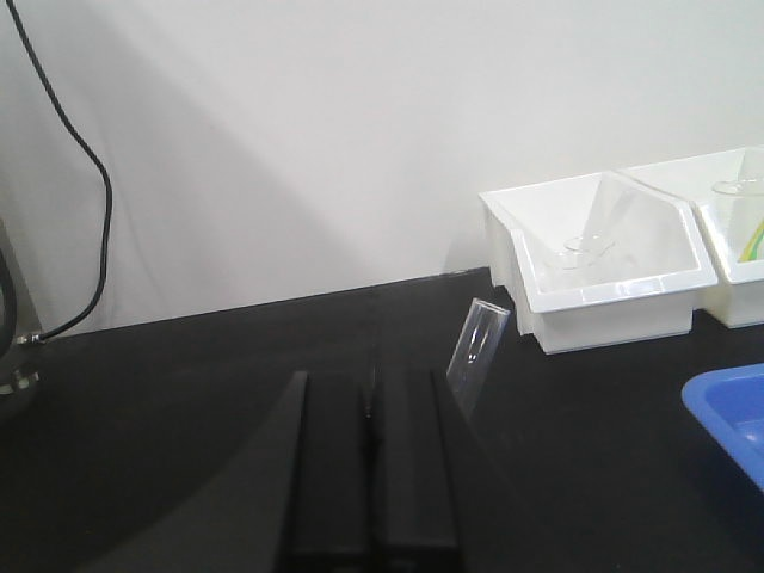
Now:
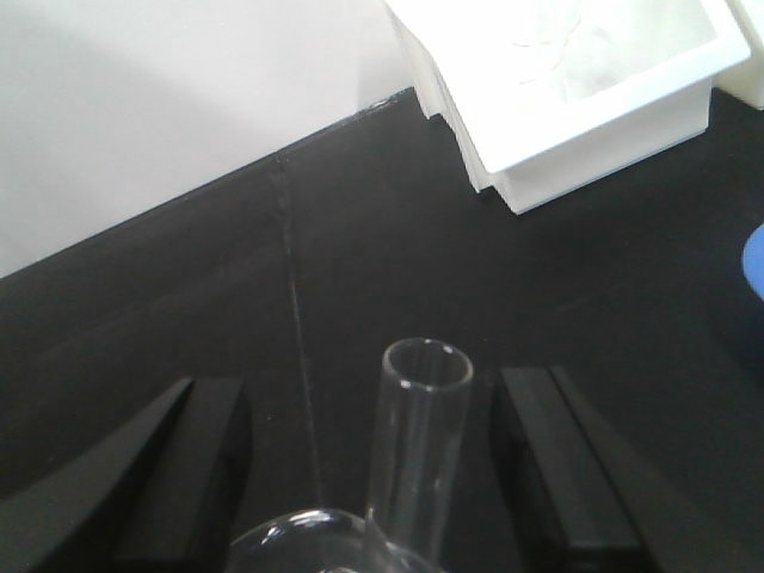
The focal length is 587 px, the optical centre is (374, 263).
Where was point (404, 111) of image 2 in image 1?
[477, 280]
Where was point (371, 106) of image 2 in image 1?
[453, 272]
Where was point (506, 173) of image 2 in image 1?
[544, 318]
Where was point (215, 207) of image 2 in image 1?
[319, 310]
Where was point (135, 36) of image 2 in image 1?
[310, 182]
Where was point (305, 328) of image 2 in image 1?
[377, 391]
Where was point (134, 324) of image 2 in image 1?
[244, 367]
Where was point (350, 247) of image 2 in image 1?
[420, 352]
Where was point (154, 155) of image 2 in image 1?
[289, 262]
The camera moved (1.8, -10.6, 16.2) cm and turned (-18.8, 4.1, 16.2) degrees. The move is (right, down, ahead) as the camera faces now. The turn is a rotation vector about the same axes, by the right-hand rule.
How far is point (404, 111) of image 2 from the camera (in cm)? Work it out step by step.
In image 1: (477, 280)
Lens distortion: small
Without the rotation = (477, 280) rotated by (18.8, -4.1, -16.2) degrees = (411, 60)
Disparity in y = 60 - 111 = -51 px
Pixels from centre = 60 - 263 = -203 px
Depth = (focal length × move down - pixels from centre × move ahead) / disparity = (587 × (-10.6) - (-203) × 16.2) / (-51) = (-6222.2 - (-3288.6)) / (-51) = -2933.6 / (-51) = 57.5 cm
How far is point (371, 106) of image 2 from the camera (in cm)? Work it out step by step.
In image 1: (453, 272)
Lens distortion: small
Without the rotation = (453, 272) rotated by (18.8, -4.1, -16.2) degrees = (385, 58)
Disparity in y = 58 - 106 = -48 px
Pixels from centre = 58 - 263 = -205 px
Depth = (focal length × move down - pixels from centre × move ahead) / disparity = (587 × (-10.6) - (-205) × 16.2) / (-48) = (-6222.2 - (-3321)) / (-48) = -2901.2 / (-48) = 60.4 cm
